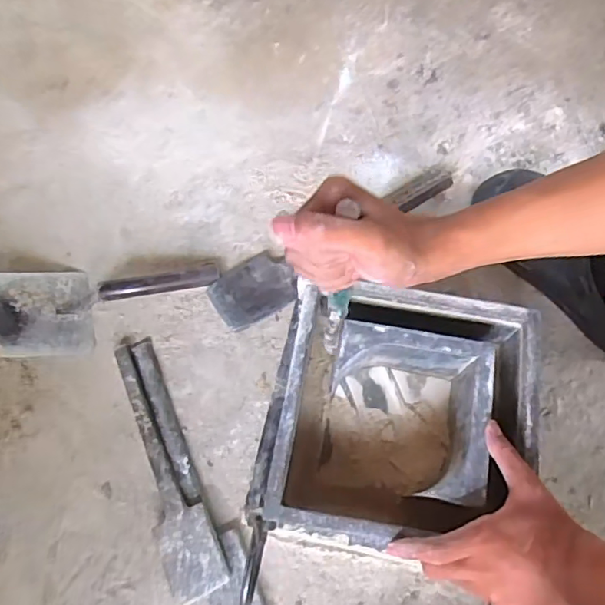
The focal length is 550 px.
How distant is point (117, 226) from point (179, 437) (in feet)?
0.948

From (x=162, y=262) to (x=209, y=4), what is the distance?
436 millimetres

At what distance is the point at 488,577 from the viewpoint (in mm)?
425

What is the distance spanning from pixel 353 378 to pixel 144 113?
18.87 inches

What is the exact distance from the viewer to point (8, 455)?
62.7 centimetres

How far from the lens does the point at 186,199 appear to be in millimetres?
728

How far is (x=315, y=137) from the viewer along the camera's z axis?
0.744 meters

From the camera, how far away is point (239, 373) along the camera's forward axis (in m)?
0.642

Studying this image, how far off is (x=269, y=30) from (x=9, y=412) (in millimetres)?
635

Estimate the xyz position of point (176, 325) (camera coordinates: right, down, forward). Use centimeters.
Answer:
(-15.0, 2.7, 67.4)

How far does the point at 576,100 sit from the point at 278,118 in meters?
0.432

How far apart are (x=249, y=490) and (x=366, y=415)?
145 mm

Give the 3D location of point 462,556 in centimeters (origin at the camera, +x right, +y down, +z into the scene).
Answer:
(12.4, 19.6, 42.6)

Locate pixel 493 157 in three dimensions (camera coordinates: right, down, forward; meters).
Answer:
(0.263, -0.200, 0.743)

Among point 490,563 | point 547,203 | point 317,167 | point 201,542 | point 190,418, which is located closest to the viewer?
point 547,203

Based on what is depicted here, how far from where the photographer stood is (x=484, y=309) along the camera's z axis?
526 millimetres

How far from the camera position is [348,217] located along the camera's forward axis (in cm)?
32.0

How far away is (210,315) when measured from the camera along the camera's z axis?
67.1 cm

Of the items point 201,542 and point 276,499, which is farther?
point 201,542

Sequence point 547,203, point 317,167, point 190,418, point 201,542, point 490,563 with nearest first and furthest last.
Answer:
point 547,203 → point 490,563 → point 201,542 → point 190,418 → point 317,167

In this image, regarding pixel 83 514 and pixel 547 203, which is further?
pixel 83 514

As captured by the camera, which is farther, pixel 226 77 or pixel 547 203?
pixel 226 77

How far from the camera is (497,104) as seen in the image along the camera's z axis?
0.776 metres
